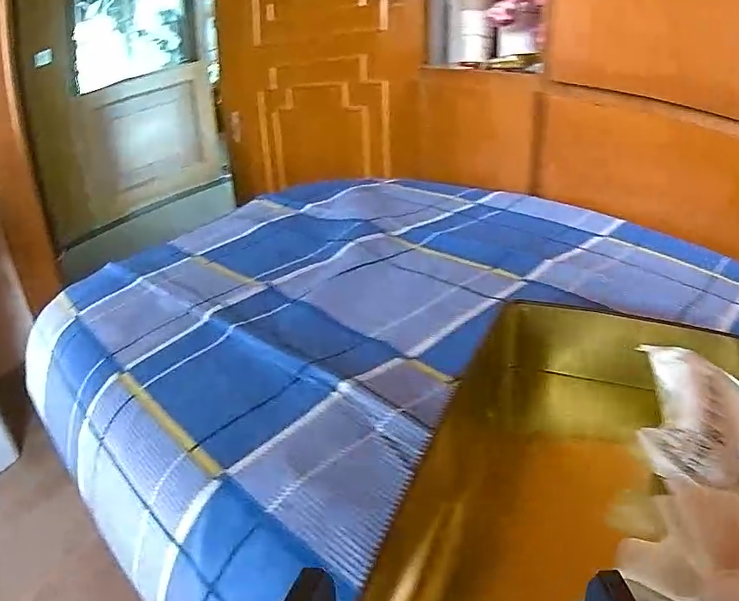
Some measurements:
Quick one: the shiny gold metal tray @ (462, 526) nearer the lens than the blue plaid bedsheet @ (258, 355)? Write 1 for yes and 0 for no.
1

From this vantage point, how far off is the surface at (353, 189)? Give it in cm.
76.4 cm.

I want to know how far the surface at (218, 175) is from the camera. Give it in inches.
144.7 in.

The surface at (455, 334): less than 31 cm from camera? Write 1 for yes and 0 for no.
0

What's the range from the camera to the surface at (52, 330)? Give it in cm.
52.8 cm.

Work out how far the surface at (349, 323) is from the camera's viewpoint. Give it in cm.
41.6 cm.

